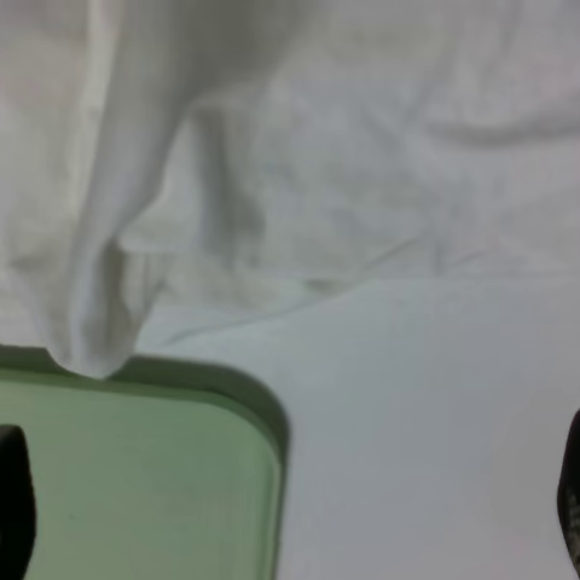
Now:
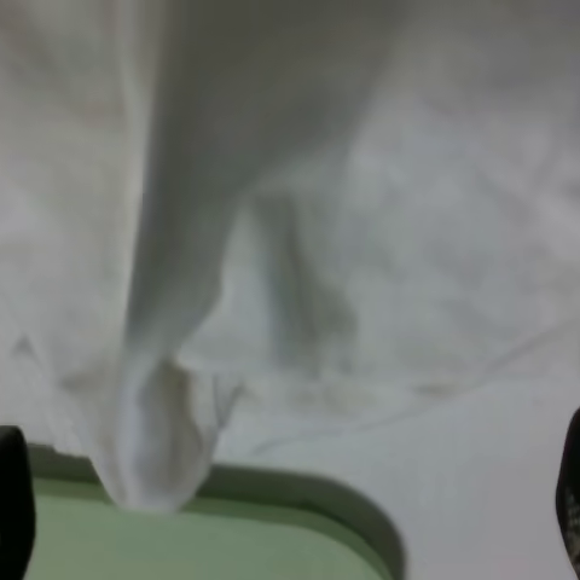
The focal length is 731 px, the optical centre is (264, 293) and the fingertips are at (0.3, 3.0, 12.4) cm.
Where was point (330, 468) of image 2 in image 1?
[231, 358]
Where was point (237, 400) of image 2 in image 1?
[158, 293]
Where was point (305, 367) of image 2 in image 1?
[224, 256]
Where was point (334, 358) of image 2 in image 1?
[246, 252]
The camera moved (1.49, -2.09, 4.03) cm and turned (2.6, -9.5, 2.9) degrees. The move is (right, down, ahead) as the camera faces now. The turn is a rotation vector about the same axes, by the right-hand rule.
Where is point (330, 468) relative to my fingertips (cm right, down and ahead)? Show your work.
In image 1: (231, 358)
Lens distortion: small
Without the rotation = (231, 358) rotated by (-2.6, 9.5, -2.9) degrees = (357, 391)
Shift in y = 391 - 468 = -77 px
Pixels from centre = 391 - 293 = 98 px
Depth = (focal length * move down - pixels from centre * move ahead) / shift = (731 * (-2.09) - 98 * 4.03) / (-77) = (-1527.79 - 394.94) / (-77) = -1922.73 / (-77) = 25.0 cm
Right of the camera = (x - centre x) * depth / focal length = (330 - 264) * 25.0 / 731 = 2.3 cm
Down from the camera = (y - centre y) * depth / focal length = (468 - 293) * 25.0 / 731 = 6.0 cm
From the fingertips = (right, down, depth) - fingertips = (2.3, 6.0, 25.0) - (0.3, 3.0, 12.4) = (2.0, 3.0, 12.6) cm
Would closing now pinch that exact spot? no
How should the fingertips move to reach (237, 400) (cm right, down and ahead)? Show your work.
In image 1: (158, 293)
Lens distortion: small
Without the rotation = (158, 293) rotated by (-2.6, 9.5, -2.9) degrees = (281, 328)
Shift in y = 328 - 400 = -72 px
Pixels from centre = 328 - 293 = 35 px
Depth = (focal length * move down - pixels from centre * move ahead) / shift = (731 * (-2.09) - 35 * 4.03) / (-72) = (-1527.79 - 141.05) / (-72) = -1668.84 / (-72) = 23.2 cm
Right of the camera = (x - centre x) * depth / focal length = (237 - 264) * 23.2 / 731 = -0.9 cm
Down from the camera = (y - centre y) * depth / focal length = (400 - 293) * 23.2 / 731 = 3.4 cm
From the fingertips = (right, down, depth) - fingertips = (-0.9, 3.4, 23.2) - (0.3, 3.0, 12.4) = (-1.2, 0.4, 10.8) cm
Would closing now pinch that exact spot? no
